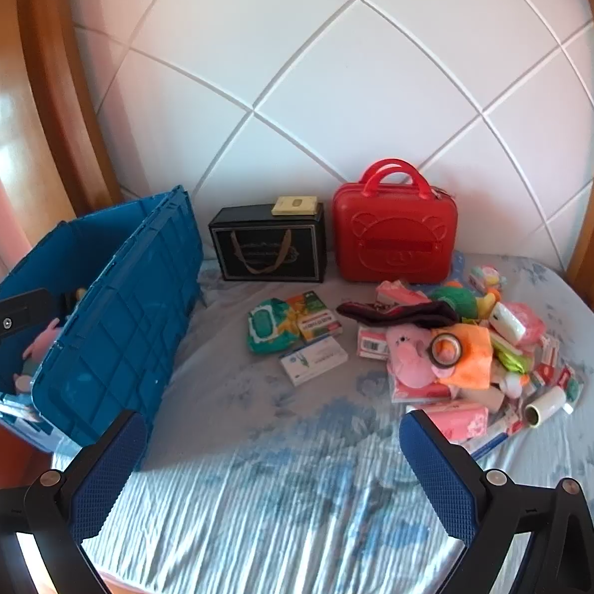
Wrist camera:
If this camera image were flipped horizontally twice, which side of the tape roll would the green wipes pack be on: right or left?
Left.

Sorting the image centre and the pink plush by x descending, which comes first, the centre or the object?
The object.

Which way, left or right, is the correct direction to pan the camera to centre the tape roll?
Right.

Is the red case at (394, 235) closer to the image's left edge than to its right edge?
No.

Which direction, left or right, would a camera pan that heads toward the pink plush?
Right.

